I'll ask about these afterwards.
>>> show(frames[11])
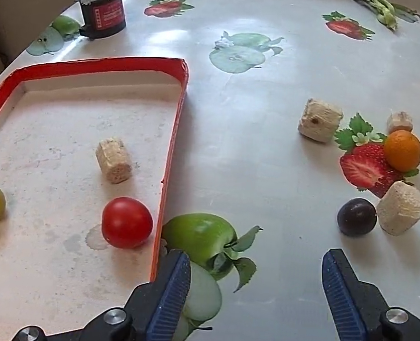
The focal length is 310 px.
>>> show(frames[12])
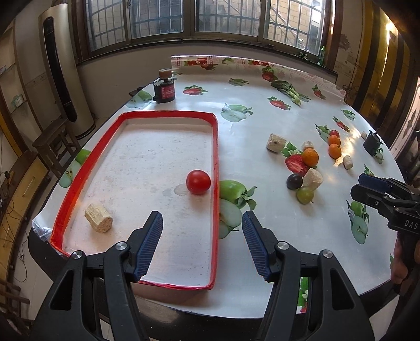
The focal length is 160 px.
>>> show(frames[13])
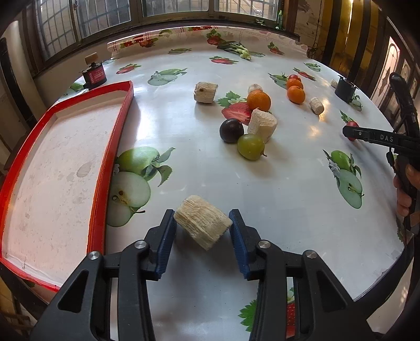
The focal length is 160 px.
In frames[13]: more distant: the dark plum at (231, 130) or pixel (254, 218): The dark plum at (231, 130).
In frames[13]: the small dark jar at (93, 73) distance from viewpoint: 27 cm.
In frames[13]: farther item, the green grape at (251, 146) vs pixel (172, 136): Pixel (172, 136).
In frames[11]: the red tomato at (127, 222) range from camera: 18 cm.
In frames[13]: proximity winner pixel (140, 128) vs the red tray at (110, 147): The red tray at (110, 147).
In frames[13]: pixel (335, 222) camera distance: 12 cm.
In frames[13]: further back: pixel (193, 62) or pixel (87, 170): Pixel (193, 62).
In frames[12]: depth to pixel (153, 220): 10 cm.
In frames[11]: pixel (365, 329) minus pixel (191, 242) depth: -13 cm.
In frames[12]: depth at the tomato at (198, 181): 20 cm.
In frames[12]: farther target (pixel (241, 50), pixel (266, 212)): Pixel (241, 50).
